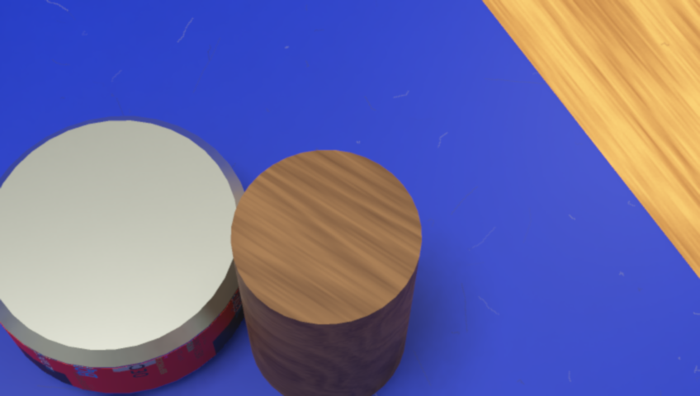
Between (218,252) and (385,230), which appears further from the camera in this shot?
(218,252)

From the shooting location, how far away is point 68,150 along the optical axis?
1.224ft

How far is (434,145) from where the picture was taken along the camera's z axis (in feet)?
1.363

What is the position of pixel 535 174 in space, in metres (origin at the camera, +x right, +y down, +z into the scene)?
(0.064, -0.008, 0.411)

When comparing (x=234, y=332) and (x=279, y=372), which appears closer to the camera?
(x=279, y=372)

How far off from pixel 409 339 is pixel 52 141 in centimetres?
13.0

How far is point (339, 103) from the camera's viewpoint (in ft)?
1.386

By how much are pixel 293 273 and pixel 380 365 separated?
5.8 centimetres

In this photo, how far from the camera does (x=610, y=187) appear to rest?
1.341 feet

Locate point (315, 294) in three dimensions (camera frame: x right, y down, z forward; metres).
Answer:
(-0.009, 0.025, 0.307)

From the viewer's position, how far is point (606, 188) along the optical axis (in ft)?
1.341

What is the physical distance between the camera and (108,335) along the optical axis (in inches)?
13.64

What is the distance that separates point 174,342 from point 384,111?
0.121 m

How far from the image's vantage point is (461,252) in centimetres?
39.7

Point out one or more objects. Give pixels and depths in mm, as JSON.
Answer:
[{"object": "cylinder", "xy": [326, 272], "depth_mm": 310}]

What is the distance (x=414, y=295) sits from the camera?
0.391 metres

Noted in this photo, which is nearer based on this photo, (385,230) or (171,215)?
(385,230)

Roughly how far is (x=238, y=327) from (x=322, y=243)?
8.3 cm
